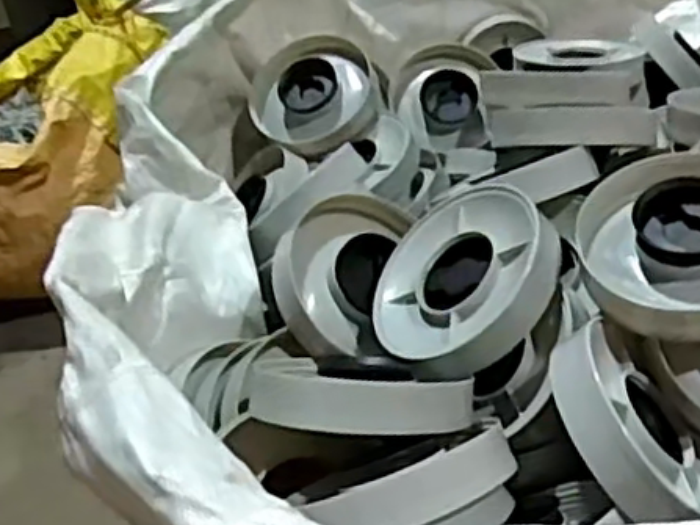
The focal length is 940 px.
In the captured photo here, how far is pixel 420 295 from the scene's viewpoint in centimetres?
74.6

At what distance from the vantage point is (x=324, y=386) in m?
0.655

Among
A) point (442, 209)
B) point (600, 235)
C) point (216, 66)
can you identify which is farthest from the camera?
point (216, 66)

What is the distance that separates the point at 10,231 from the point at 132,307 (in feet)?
3.747

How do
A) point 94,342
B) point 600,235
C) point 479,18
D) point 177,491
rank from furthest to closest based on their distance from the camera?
1. point 479,18
2. point 600,235
3. point 94,342
4. point 177,491

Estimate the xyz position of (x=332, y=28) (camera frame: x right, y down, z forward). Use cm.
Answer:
(-2.2, -32.8, 134.3)

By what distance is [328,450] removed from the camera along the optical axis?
2.307 feet

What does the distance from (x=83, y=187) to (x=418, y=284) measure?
1216mm

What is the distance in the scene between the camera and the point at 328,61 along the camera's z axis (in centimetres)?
121.1

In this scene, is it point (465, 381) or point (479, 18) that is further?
point (479, 18)

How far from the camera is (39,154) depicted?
1786 mm

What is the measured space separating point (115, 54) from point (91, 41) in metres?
0.069

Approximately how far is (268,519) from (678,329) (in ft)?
1.082

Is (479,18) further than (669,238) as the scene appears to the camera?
Yes

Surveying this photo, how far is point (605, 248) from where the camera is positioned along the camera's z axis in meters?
0.673

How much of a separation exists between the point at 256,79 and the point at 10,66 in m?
1.180

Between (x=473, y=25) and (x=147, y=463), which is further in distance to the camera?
(x=473, y=25)

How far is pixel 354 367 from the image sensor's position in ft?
2.249

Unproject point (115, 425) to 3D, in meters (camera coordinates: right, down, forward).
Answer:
(-0.126, 0.089, 0.529)

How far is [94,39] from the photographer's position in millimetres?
1951

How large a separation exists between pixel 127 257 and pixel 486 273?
0.334 m

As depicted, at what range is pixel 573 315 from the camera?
68.3 cm

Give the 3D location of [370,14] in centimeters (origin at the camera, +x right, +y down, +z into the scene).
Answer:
(3.2, -36.2, 139.1)
